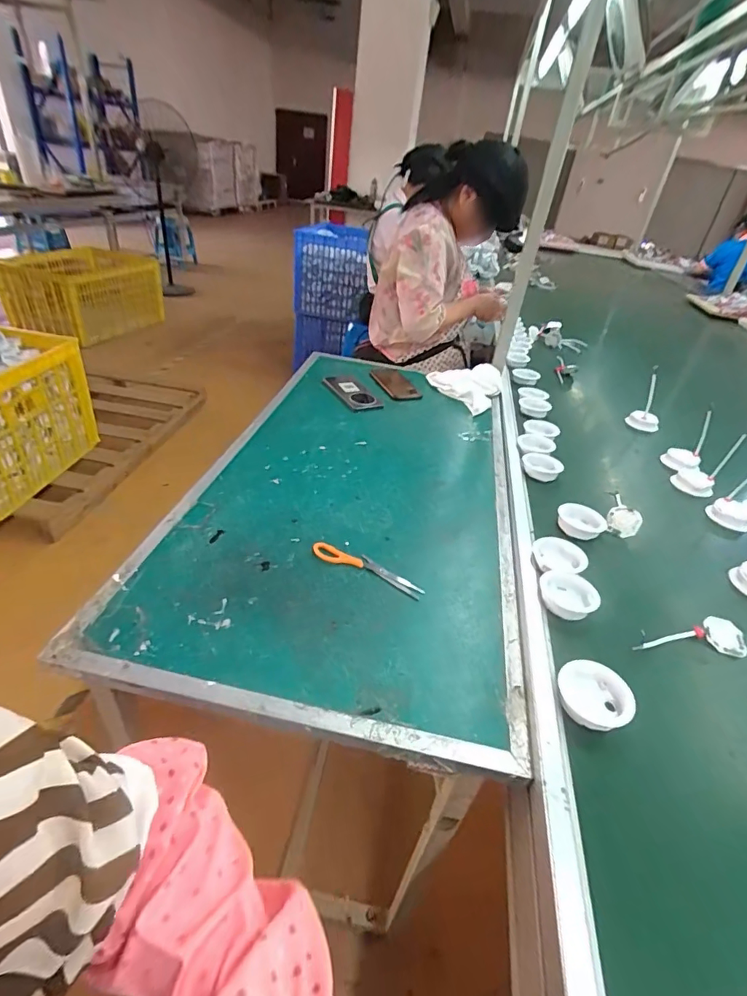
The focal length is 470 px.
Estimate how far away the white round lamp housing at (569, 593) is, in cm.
61.3
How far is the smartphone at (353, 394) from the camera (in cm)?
109.2
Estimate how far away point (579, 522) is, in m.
0.73
